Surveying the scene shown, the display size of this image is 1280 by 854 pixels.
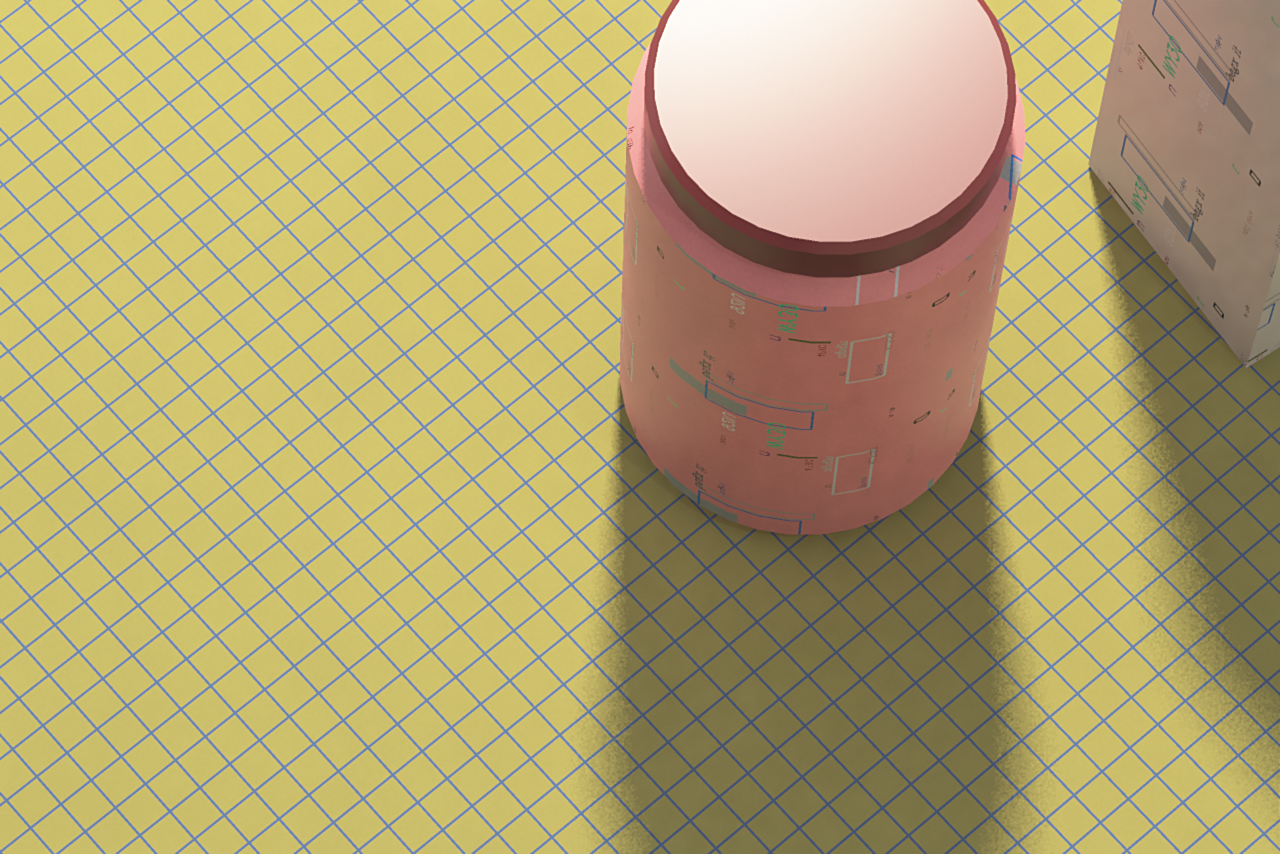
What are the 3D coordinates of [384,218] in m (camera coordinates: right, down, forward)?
(-0.061, -0.050, 1.247)

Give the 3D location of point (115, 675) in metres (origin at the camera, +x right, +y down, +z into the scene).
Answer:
(-0.120, 0.057, 1.198)

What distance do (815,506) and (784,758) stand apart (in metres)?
0.058

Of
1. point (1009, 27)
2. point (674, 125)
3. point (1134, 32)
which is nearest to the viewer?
point (674, 125)

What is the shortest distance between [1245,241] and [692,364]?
0.137m

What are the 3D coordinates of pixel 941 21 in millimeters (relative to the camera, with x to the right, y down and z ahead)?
(63, -85, 1102)

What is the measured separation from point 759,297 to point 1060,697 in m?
0.153

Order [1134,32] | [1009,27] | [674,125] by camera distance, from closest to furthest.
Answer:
[674,125] → [1134,32] → [1009,27]

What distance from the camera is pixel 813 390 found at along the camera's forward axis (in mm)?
1135

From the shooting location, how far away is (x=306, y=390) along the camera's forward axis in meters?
1.228

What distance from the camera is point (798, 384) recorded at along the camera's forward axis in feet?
3.717

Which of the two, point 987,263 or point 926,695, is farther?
point 926,695

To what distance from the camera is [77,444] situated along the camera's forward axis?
4.008 feet

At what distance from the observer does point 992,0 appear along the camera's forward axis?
1274 millimetres

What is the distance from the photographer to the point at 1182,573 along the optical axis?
1.213 meters

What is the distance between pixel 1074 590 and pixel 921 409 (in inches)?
2.93

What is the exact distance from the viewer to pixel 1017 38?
1.269 metres

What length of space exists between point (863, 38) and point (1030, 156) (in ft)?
0.540

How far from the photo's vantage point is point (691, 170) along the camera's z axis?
108.6 cm

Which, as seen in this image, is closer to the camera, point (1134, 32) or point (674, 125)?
point (674, 125)

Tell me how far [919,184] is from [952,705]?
0.161 meters

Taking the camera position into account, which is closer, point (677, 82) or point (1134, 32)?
point (677, 82)

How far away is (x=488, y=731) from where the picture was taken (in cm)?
119.4
